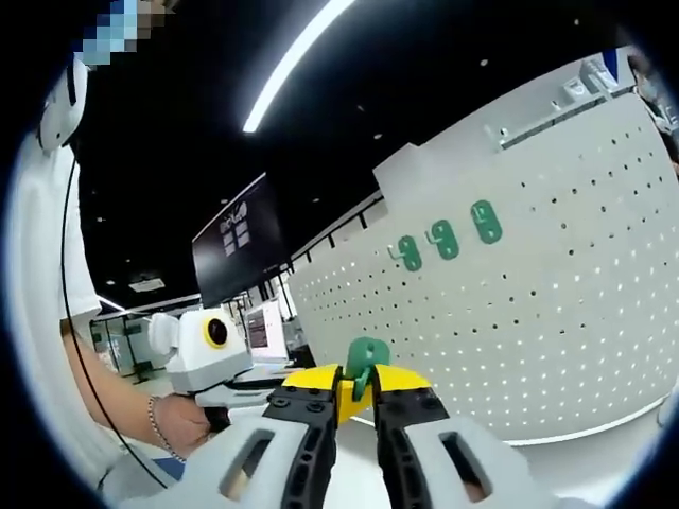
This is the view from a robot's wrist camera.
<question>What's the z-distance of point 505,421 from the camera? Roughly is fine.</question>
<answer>About 19 cm</answer>
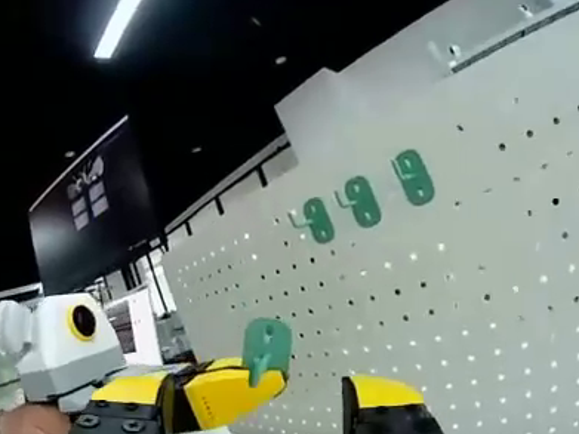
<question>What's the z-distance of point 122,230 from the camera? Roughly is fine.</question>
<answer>About 69 cm</answer>
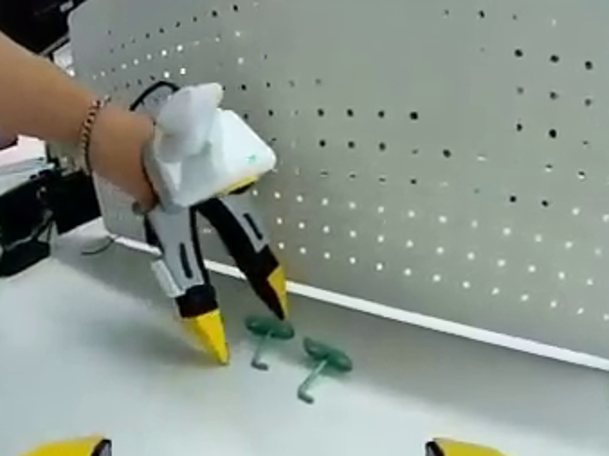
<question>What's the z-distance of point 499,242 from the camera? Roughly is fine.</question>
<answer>About 27 cm</answer>
